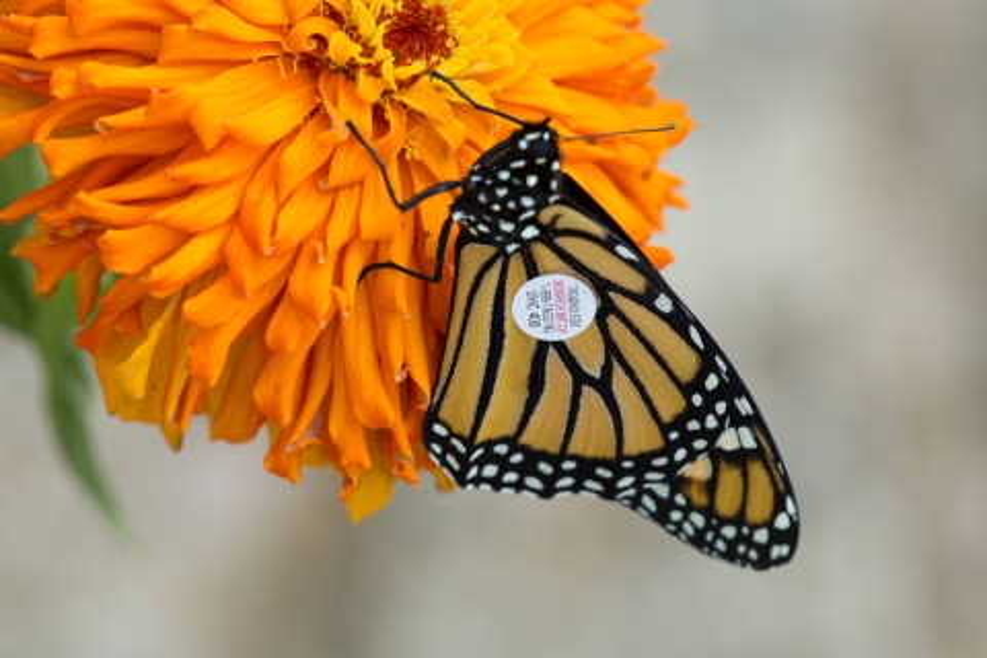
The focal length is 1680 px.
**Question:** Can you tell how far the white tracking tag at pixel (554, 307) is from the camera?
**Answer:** About 18 cm.

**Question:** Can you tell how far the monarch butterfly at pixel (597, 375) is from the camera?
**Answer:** About 18 cm.

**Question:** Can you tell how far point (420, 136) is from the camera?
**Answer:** About 17 cm.

